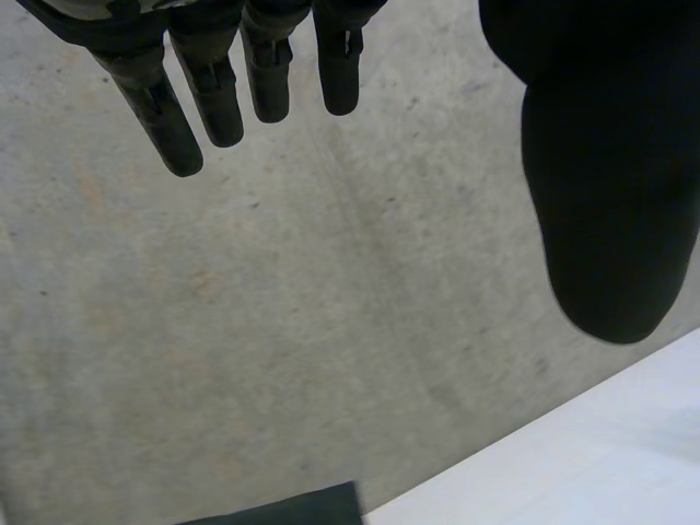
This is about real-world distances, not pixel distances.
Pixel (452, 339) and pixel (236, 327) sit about 0.340 meters from each other.
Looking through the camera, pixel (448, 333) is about 0.698 meters away.
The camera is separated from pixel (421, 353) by 0.683 meters.
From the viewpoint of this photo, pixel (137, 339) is 0.600 meters away.
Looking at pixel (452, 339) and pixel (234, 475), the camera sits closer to pixel (234, 475).
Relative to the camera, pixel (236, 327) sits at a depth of 0.630 meters.
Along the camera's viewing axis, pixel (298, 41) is 0.713 meters out.
